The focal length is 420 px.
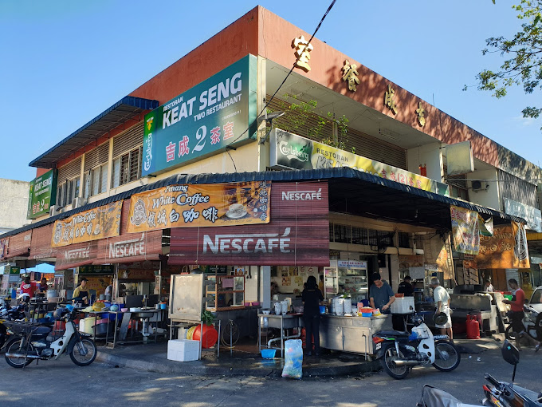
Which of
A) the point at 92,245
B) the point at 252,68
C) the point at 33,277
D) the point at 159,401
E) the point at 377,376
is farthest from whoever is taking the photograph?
the point at 33,277

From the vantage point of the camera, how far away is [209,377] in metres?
8.35

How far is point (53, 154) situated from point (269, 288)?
51.4 feet

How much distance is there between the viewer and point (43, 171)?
25.7 meters

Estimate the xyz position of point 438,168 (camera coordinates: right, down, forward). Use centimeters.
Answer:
(738, -153, 1847)

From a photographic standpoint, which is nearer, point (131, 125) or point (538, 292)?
point (538, 292)

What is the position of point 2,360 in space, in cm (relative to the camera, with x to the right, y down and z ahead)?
(-649, 379, 1015)

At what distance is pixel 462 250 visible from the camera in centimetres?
1302

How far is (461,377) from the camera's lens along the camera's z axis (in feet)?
26.1

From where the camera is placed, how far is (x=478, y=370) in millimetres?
8594

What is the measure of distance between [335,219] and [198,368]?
796cm

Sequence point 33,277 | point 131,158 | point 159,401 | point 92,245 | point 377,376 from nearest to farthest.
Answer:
point 159,401 → point 377,376 → point 92,245 → point 131,158 → point 33,277

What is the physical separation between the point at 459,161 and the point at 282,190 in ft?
37.3

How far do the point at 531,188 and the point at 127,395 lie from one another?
25196mm

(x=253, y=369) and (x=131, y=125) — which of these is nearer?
(x=253, y=369)

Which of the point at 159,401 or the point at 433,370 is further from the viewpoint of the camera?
the point at 433,370

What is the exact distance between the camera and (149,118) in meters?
15.4

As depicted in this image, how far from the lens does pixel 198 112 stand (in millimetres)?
13109

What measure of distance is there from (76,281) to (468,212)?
16.4 m

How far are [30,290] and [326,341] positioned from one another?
16.0m

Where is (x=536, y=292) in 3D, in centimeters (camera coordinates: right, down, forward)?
(820, 275, 1299)

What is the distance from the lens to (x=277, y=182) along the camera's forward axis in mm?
9820

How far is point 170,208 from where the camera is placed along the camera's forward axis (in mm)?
10289
